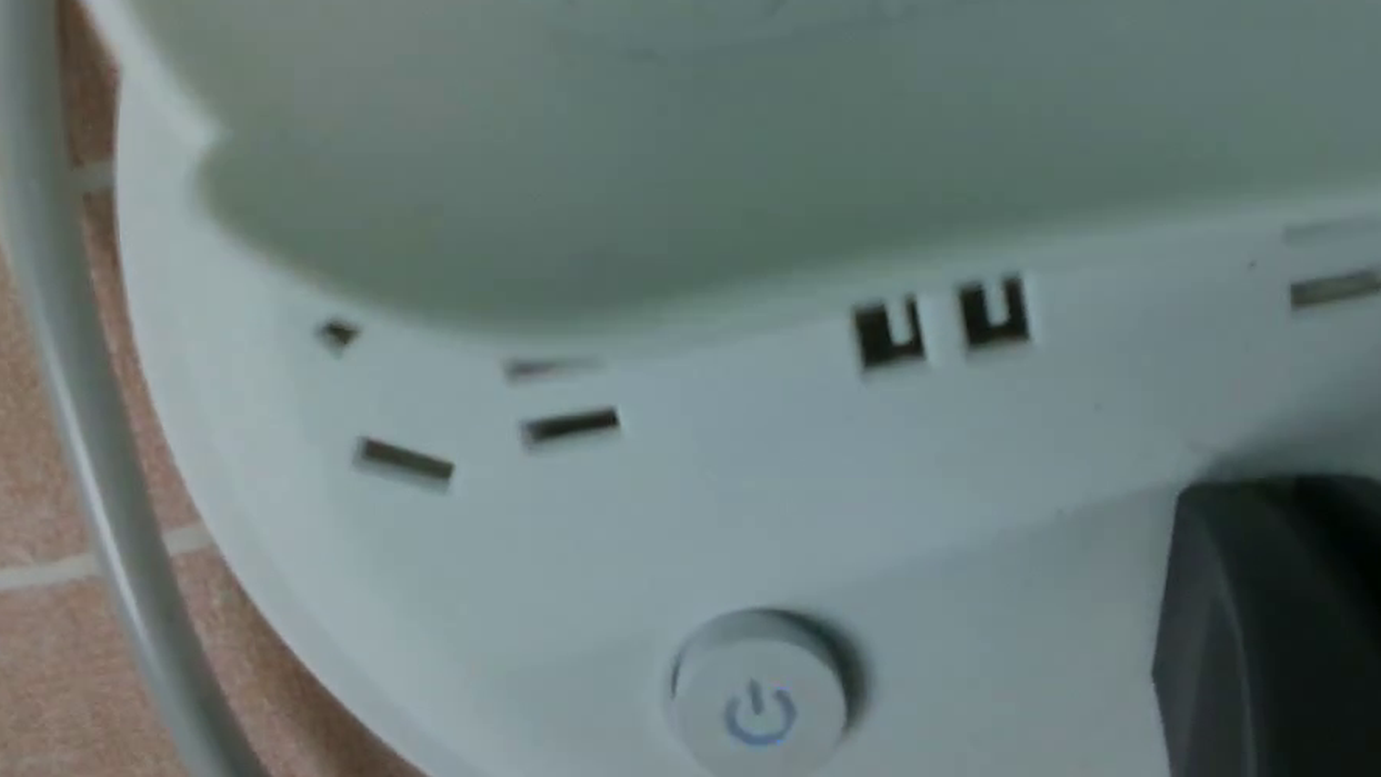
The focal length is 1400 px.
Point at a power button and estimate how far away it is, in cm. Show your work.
Pixel: (760, 715)
Endpoints: (668, 694), (844, 694)
Apparent span = 844 − 668 = 176 px
True span ≈ 1.5 cm
Distance = focal length × true span ÷ apparent span = 1400 × 1.5 ÷ 176 = 11.9 cm
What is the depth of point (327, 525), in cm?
12.1
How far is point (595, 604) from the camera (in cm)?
12.3
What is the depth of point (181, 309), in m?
0.117
